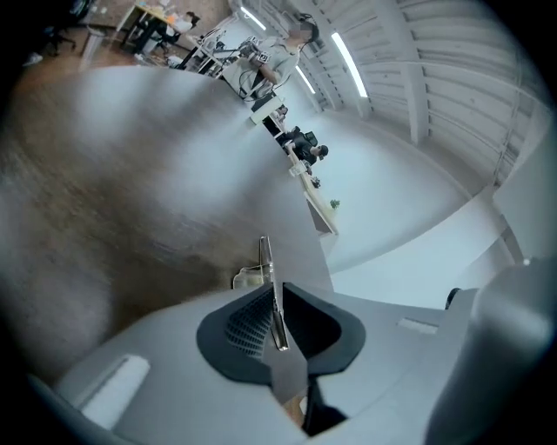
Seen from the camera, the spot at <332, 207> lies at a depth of 198 cm.
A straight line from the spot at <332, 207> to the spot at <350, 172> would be 83 cm long.
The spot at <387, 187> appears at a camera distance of 158 cm.
